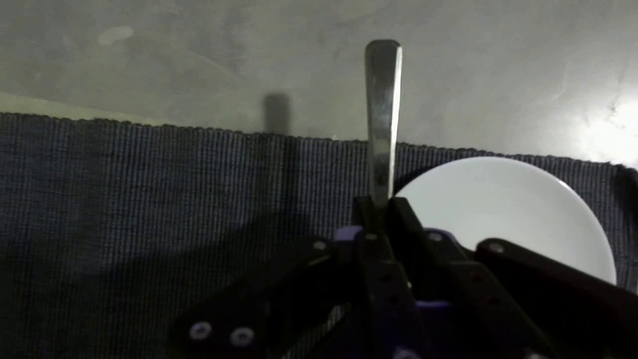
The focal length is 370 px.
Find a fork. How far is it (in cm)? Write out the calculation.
Position in the image: (382, 114)
Endpoints: (383, 39), (383, 207)
Apparent size = 207 - 39 = 168 px
Actual size ~ 7.5 cm
Depth = focal length * actual size / apparent size = 370 * 7.5 / 168 = 16.5 cm
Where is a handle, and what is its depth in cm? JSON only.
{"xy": [384, 75], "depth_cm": 16.2}
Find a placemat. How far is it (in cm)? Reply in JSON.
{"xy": [149, 179], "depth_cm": 21.8}
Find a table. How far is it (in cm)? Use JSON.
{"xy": [210, 55], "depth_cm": 22.4}
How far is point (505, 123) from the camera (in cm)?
22.1
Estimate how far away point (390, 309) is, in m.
0.085
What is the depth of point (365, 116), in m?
0.222
